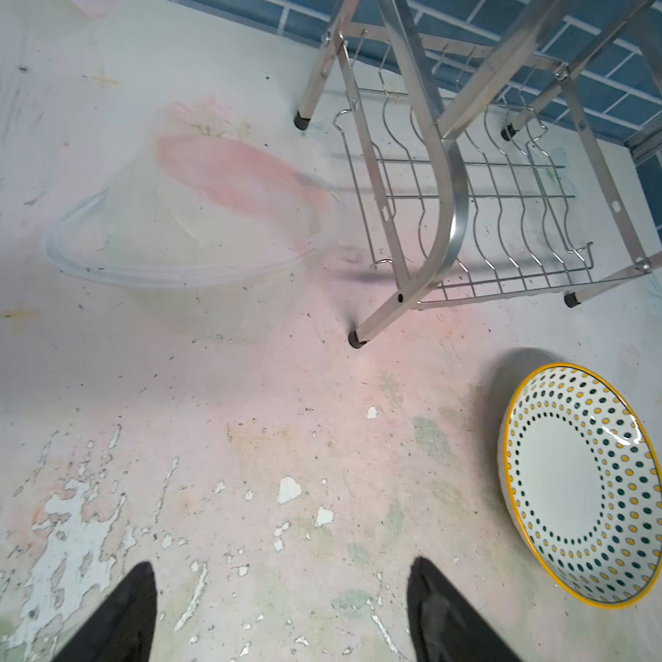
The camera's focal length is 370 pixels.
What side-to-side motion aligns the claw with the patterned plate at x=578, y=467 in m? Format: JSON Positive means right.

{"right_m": 0.30}

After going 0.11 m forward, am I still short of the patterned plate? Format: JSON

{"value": true}

